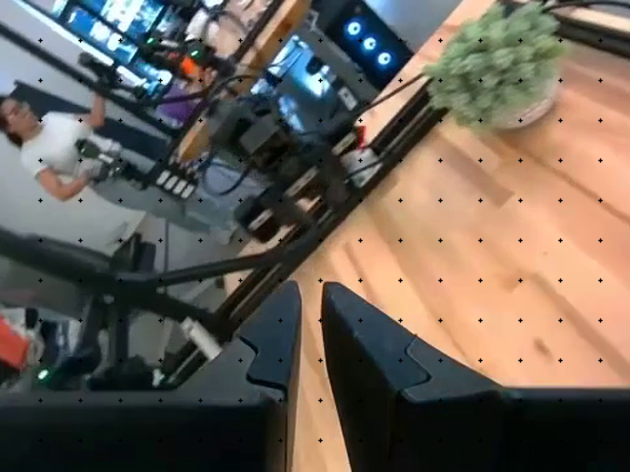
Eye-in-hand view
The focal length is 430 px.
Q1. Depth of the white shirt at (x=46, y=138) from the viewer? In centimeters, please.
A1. 238.4cm

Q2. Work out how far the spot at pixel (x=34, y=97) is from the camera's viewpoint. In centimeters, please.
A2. 300.8cm

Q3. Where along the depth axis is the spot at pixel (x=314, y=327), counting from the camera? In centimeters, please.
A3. 69.7cm

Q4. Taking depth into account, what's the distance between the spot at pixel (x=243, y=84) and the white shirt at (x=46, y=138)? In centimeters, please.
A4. 150.3cm

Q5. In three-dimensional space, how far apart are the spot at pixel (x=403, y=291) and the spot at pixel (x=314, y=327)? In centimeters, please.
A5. 17.4cm

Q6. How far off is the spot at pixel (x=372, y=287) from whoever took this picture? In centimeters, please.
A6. 64.2cm

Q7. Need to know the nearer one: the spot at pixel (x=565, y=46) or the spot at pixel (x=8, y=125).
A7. the spot at pixel (x=565, y=46)

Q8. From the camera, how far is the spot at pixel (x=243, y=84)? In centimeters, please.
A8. 163.7cm

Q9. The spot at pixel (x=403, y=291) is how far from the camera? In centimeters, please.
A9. 59.6cm

